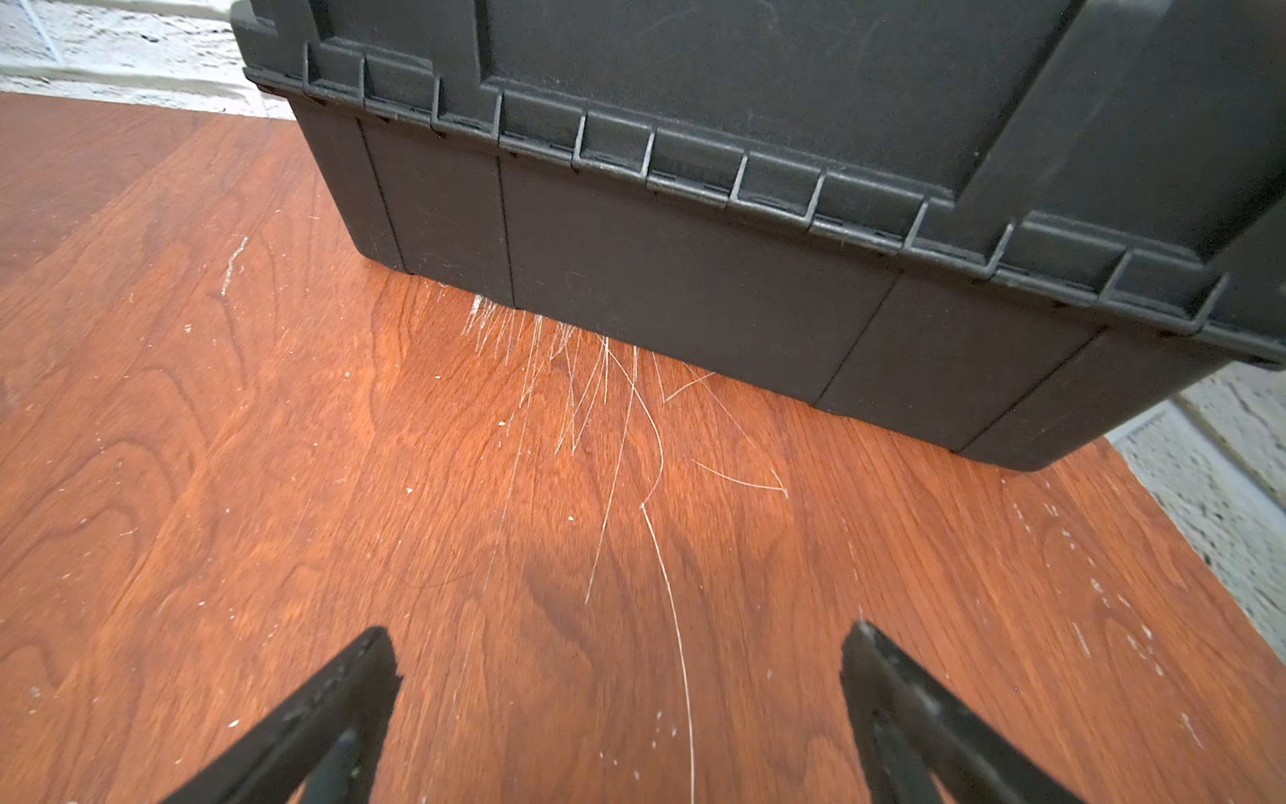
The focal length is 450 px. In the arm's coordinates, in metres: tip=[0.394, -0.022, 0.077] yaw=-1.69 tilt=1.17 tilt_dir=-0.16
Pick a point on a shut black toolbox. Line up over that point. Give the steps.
Shut black toolbox: pixel (696, 208)
Where the gripper would land: (607, 706)
Offset right in the picture ≈ 0.022 m
Offset up in the picture ≈ 0.133 m
Picture right, in the arm's axes = (cos(yaw), sin(yaw)) = (cos(-1.69), sin(-1.69)) = (-0.119, -0.993)
Picture up, in the arm's axes = (-sin(yaw), cos(yaw)) = (0.993, -0.119)
Move = offset right · picture right + offset up · picture up = 0.022 · (-0.119, -0.993) + 0.133 · (0.993, -0.119) = (0.129, -0.038) m
Goal = tip + move = (0.394, -0.022) + (0.129, -0.038) = (0.523, -0.060) m
Distance to move = √(0.129² + (-0.038)²) = 0.134 m
Lined up already (within 0.02 m)? 0.134 ≥ 0.02, so no
